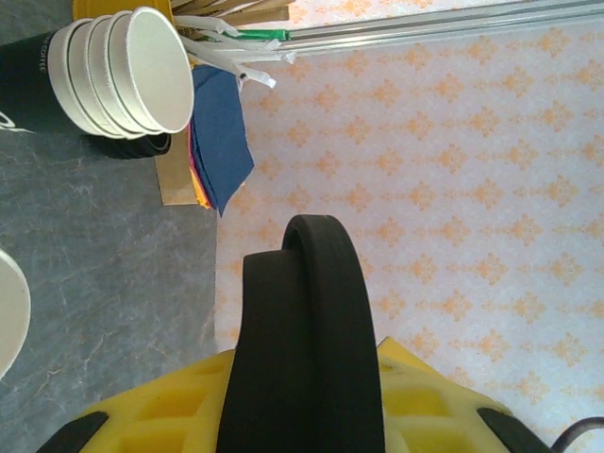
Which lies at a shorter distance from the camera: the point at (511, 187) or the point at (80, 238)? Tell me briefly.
The point at (80, 238) is closest.
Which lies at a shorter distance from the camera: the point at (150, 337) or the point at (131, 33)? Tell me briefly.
The point at (131, 33) is closest.
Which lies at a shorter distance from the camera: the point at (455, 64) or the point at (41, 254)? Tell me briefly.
The point at (41, 254) is closest.
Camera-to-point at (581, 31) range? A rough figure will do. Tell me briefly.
69 centimetres.
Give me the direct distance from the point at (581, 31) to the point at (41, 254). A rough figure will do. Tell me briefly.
I'd say 93 centimetres.
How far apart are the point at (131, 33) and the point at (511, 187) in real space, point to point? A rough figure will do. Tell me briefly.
Roughly 69 centimetres.
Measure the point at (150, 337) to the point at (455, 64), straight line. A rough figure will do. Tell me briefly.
Roughly 74 centimetres in a straight line.
